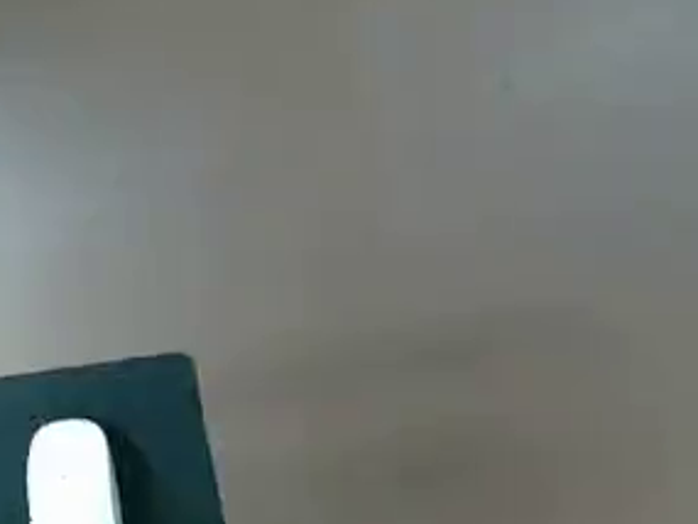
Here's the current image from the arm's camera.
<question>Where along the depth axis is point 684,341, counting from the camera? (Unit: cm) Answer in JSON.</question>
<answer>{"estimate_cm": 58.1}</answer>
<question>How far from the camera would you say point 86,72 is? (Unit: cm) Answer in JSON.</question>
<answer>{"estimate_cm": 64.4}</answer>
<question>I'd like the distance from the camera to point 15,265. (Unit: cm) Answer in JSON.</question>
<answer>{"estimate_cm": 67.2}</answer>
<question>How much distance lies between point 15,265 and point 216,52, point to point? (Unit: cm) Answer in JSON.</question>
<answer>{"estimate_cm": 20.0}</answer>
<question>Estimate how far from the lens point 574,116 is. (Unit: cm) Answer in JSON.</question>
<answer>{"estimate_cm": 57.9}</answer>
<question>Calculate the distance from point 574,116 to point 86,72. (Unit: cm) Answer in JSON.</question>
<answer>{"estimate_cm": 31.8}</answer>
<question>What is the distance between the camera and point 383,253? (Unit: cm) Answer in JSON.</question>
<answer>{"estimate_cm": 61.6}</answer>
